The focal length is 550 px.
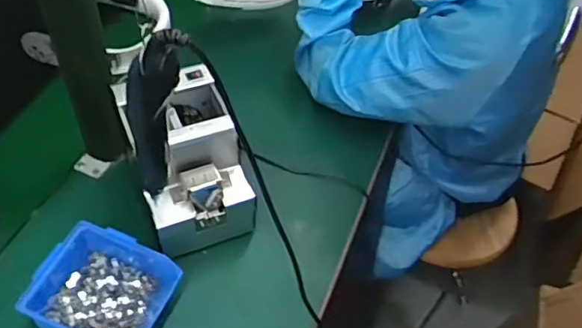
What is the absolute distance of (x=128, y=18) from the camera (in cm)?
104.0

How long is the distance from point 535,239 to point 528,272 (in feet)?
0.39

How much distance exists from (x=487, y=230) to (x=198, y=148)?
742mm

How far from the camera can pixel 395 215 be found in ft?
3.63

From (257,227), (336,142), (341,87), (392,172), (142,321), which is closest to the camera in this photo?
(142,321)

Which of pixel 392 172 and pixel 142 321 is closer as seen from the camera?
pixel 142 321

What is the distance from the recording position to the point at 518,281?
61.66 inches

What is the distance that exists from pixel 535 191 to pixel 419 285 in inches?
16.39

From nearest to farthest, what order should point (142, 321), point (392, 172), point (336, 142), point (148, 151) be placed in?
point (148, 151), point (142, 321), point (336, 142), point (392, 172)

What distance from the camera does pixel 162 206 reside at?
64.8 centimetres

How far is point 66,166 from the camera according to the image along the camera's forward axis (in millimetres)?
771

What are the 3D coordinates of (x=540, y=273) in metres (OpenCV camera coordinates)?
(0.686, 0.301, 1.525)

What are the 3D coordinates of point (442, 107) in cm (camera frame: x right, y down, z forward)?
(21.5, -8.0, 78.9)

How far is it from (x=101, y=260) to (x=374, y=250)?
62.9 cm

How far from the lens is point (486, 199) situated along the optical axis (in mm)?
1067

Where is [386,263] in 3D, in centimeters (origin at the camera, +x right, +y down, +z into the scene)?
(20.1, 20.9, 115.6)

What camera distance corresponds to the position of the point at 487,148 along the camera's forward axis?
873 mm

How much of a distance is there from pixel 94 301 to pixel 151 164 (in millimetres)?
194

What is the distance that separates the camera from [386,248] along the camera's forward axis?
1142mm

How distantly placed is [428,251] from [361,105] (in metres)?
0.47

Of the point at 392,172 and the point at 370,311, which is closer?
the point at 392,172

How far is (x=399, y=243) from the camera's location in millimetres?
1138
